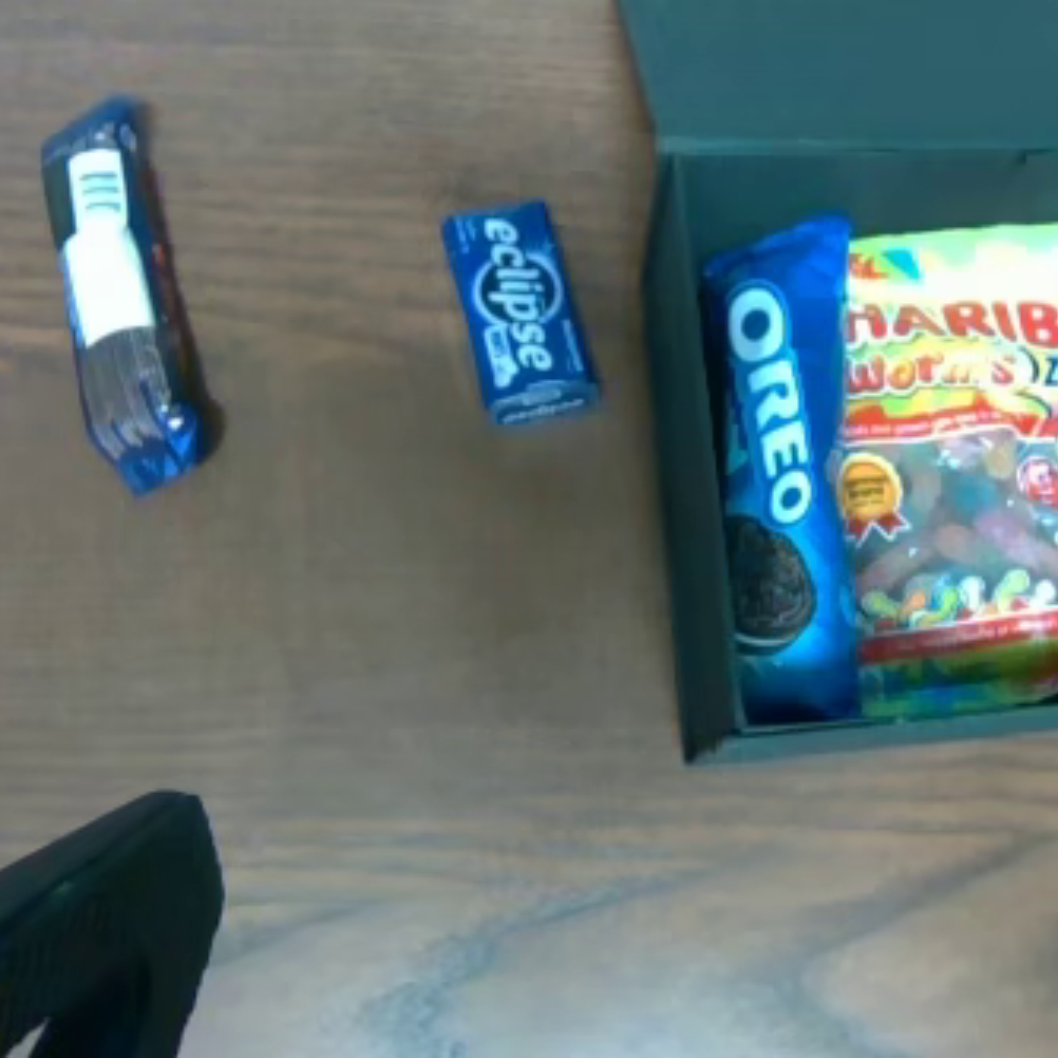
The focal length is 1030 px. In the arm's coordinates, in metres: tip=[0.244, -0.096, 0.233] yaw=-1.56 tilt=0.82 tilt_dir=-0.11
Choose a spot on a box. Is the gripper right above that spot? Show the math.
Box: at (885, 74)
Going straight down, the gripper lands at: (570, 868)
Error right in the picture ≈ 0.096 m
Error up in the picture ≈ 0.265 m
Picture right, in the arm's axes = (cos(yaw), sin(yaw)) = (cos(-1.56), sin(-1.56)) = (0.011, -1.000)
Picture up, in the arm's axes = (-sin(yaw), cos(yaw)) = (1.000, 0.011)
Move = error right · picture right + error up · picture up = 0.096 · (0.011, -1.000) + 0.265 · (1.000, 0.011) = (0.266, -0.093) m
Target = tip + move = (0.244, -0.096) + (0.266, -0.093) = (0.510, -0.189) m
Length of the move = √(0.266² + (-0.093)²) = 0.282 m
Lined up (within 0.02 m)? 0.282 ≥ 0.02, so no
